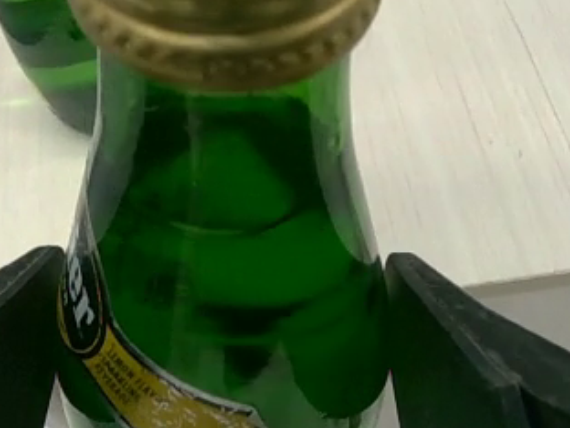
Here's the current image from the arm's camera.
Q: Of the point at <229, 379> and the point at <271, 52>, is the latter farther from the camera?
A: No
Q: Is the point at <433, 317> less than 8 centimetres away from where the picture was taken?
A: No
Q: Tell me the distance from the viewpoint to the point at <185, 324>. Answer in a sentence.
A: Relative to the camera, the point at <185, 324> sits at a depth of 11.0 centimetres.
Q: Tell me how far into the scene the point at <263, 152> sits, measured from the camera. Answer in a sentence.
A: Looking through the camera, the point at <263, 152> is about 9.3 centimetres away.
